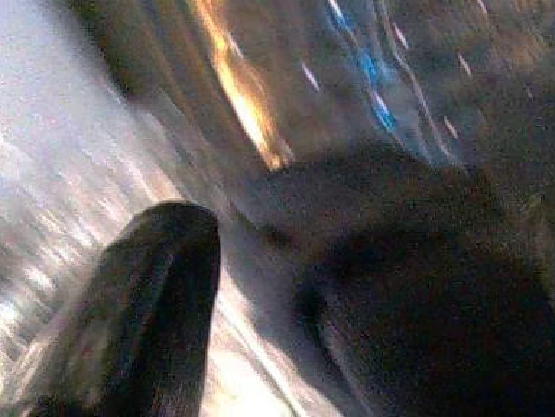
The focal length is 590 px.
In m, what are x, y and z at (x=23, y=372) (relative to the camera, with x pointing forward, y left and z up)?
(0.062, 0.026, -0.017)

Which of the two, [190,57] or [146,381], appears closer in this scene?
[146,381]

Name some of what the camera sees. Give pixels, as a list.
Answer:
- blurred dark garment (454,340)

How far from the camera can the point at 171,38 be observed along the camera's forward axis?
0.831ft

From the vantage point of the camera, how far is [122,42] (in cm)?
23.9

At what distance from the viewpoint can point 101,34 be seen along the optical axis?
232 mm

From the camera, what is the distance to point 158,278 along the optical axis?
0.071 metres

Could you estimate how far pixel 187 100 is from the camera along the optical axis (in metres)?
0.253

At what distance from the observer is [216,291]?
9.4 cm

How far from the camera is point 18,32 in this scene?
209 millimetres

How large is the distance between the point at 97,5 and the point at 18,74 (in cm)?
4.2

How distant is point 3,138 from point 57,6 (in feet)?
0.164

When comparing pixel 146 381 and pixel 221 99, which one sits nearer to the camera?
pixel 146 381

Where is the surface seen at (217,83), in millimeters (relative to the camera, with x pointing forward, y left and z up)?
(259, 25, 53)

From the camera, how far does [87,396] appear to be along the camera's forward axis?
57 millimetres
